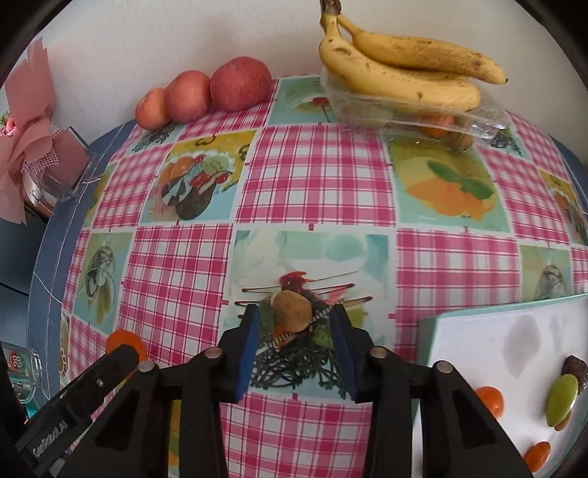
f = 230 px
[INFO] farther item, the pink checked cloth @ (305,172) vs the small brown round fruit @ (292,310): pink checked cloth
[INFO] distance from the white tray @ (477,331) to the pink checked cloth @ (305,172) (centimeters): 18
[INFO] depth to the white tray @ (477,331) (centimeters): 11
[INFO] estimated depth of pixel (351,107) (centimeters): 15
